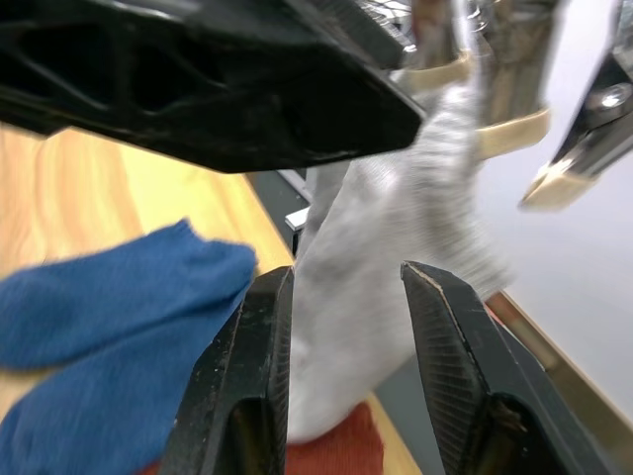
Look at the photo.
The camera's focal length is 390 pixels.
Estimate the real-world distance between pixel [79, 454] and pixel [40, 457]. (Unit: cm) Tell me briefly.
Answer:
The distance separating pixel [79, 454] and pixel [40, 457] is roughly 1.7 cm.
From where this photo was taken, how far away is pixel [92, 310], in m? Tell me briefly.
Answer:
The range from the camera to pixel [92, 310] is 0.247 m.
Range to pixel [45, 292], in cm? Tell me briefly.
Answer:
Pixel [45, 292] appears at a camera distance of 24.0 cm.
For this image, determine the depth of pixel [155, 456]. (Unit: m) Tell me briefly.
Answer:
From where the picture was taken, pixel [155, 456] is about 0.196 m away.
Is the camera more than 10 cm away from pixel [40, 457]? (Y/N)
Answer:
Y
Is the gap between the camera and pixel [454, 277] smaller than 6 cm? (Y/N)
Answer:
N
